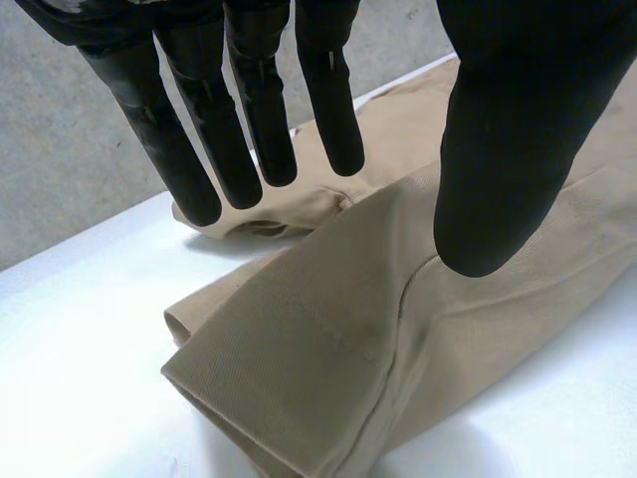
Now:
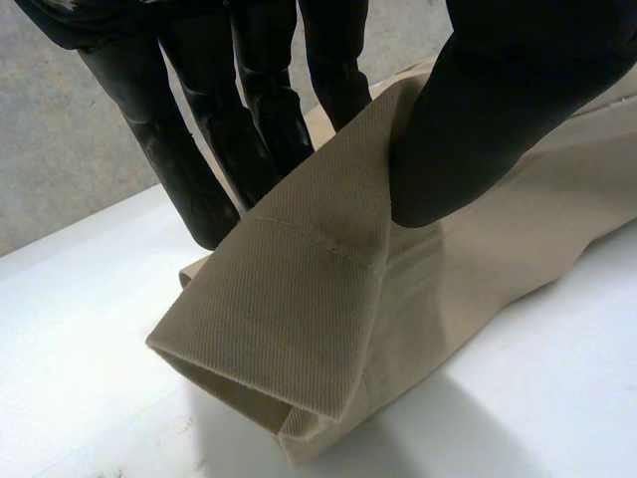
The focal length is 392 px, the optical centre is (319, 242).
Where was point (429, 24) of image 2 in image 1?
[409, 38]
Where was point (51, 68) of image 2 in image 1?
[31, 90]
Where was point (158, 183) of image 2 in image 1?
[143, 201]
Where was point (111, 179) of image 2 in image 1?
[95, 199]
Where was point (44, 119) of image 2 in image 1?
[25, 141]
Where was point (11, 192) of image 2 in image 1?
out of view
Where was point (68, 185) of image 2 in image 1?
[51, 206]
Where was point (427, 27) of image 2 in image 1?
[407, 41]
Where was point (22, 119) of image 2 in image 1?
[3, 142]
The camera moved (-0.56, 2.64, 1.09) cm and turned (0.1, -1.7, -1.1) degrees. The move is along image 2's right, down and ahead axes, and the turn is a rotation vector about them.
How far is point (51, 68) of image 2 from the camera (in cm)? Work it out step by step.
In image 1: (31, 90)
Lens distortion: small
With the camera's turn undone = (31, 90) rotated by (-0.1, 1.7, 1.1) degrees = (52, 89)
Shift in y = 89 - 68 = 21 px
Pixels from centre = 89 - 242 = -153 px
Depth = (focal length * move down - pixels from centre * move ahead) / shift = (392 * 2.64 - (-153) * 1.09) / 21 = (1034.88 - (-166.77)) / 21 = 1201.65 / 21 = 57.2 cm
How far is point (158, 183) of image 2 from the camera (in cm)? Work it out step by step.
In image 1: (143, 201)
Lens distortion: small
With the camera's turn undone = (143, 201) rotated by (-0.1, 1.7, 1.1) degrees = (158, 199)
Shift in y = 199 - 183 = 16 px
Pixels from centre = 199 - 242 = -43 px
Depth = (focal length * move down - pixels from centre * move ahead) / shift = (392 * 2.64 - (-43) * 1.09) / 16 = (1034.88 - (-46.87)) / 16 = 1081.75 / 16 = 67.6 cm
